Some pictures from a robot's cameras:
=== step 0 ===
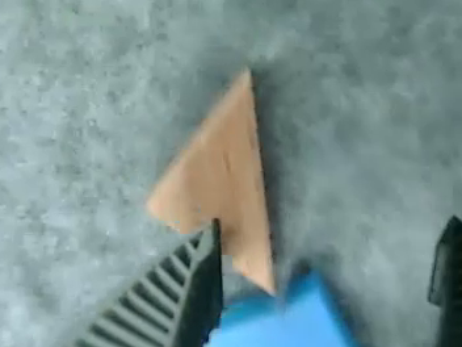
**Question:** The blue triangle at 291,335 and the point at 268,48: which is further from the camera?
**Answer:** the blue triangle at 291,335

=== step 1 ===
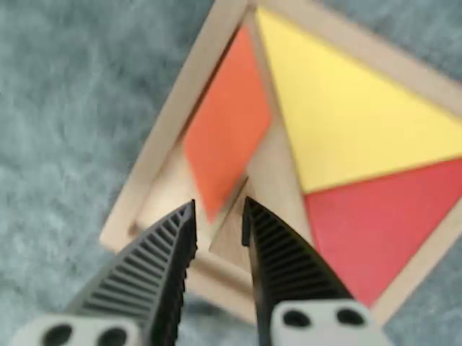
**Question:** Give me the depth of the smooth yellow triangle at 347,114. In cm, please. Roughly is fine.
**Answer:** 11 centimetres

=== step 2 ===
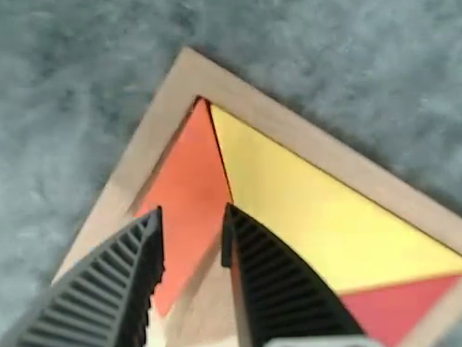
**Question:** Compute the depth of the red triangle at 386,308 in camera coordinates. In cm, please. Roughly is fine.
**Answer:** 14 centimetres

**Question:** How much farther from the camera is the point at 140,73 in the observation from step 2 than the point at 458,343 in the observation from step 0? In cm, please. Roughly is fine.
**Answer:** 3 centimetres

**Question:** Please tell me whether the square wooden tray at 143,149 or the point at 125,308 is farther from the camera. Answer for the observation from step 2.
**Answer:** the square wooden tray at 143,149

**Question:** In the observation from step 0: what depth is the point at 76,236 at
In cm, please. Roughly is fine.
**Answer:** 13 centimetres

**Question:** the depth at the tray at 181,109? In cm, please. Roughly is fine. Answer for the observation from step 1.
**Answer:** 12 centimetres

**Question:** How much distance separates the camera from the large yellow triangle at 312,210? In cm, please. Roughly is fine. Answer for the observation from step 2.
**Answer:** 13 centimetres

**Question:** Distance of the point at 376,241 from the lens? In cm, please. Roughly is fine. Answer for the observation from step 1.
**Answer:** 12 centimetres

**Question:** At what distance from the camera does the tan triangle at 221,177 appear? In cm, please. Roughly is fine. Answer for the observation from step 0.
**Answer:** 12 centimetres

